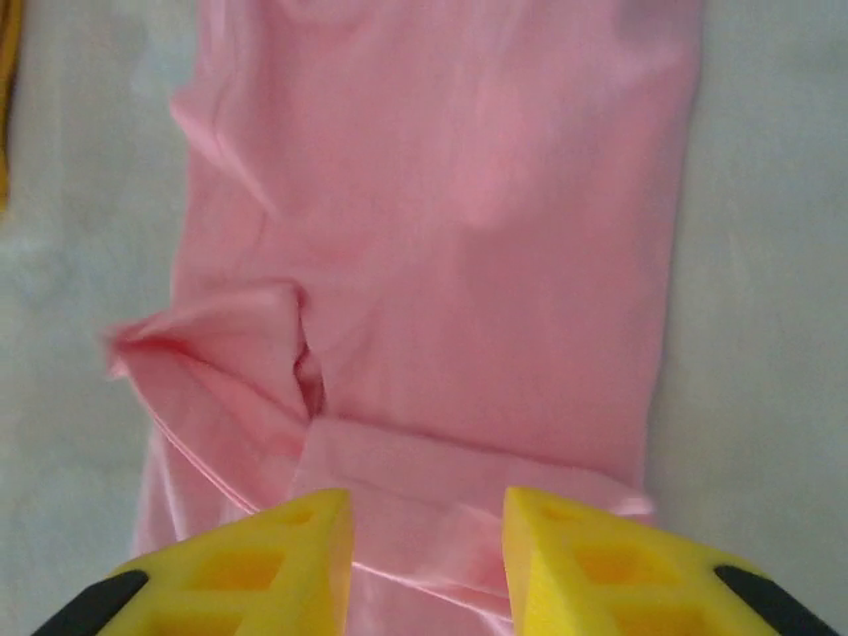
Q1. Quick sanity check: is the pink cloth at <414, 321> closer than 5 centimetres to the end effector tips?
A1. No

